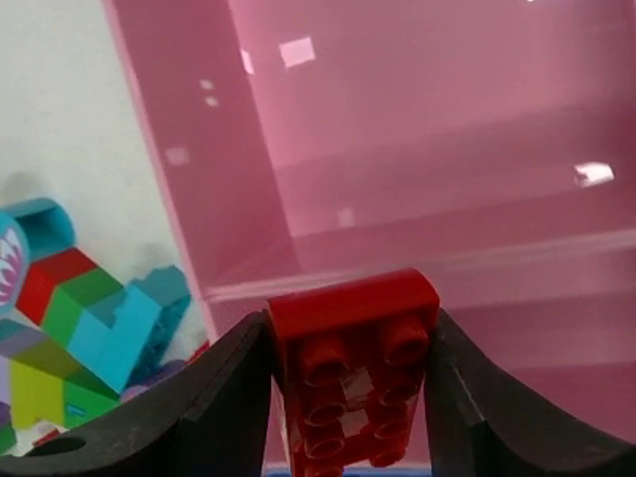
- what depth is the surface at 286,252 at
- 0.279 metres
- Distance of the surface at 402,84 from the lens?
- 0.257 metres
- Along the viewing direction, how far away is the surface at 327,21?
- 0.262 metres
